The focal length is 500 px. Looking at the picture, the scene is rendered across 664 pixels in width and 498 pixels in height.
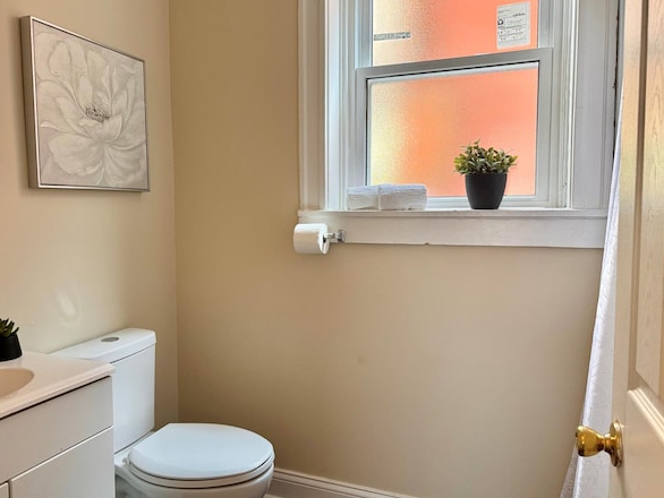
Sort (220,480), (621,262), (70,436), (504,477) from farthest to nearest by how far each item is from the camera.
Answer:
(504,477) → (220,480) → (70,436) → (621,262)

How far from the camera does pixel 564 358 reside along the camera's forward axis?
5.28 feet

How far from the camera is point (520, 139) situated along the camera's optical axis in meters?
1.78

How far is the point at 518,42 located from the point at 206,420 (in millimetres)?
1887

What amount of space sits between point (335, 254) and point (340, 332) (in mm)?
292

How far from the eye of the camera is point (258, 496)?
1494mm

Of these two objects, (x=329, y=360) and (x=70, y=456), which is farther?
(x=329, y=360)

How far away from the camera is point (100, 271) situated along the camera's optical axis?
1.76 m

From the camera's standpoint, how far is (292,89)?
74.4 inches

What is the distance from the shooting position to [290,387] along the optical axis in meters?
1.97

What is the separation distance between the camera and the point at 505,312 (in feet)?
5.47

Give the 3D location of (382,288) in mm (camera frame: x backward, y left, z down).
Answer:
(-1807, -180, 140)

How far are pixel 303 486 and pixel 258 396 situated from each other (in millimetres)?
381

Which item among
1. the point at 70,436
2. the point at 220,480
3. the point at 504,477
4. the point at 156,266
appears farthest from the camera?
the point at 156,266

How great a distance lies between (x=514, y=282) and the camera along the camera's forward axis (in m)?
1.65

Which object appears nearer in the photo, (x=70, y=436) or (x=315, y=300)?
(x=70, y=436)

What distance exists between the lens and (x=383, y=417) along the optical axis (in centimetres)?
184

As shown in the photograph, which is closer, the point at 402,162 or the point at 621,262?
the point at 621,262

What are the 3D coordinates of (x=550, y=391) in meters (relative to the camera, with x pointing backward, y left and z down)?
(-1.63, -0.70, 0.46)

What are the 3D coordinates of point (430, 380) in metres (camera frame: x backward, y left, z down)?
(-1.77, -0.34, 0.46)

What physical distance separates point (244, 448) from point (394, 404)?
56 centimetres

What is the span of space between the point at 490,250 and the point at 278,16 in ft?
3.80

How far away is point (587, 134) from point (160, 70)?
158 cm
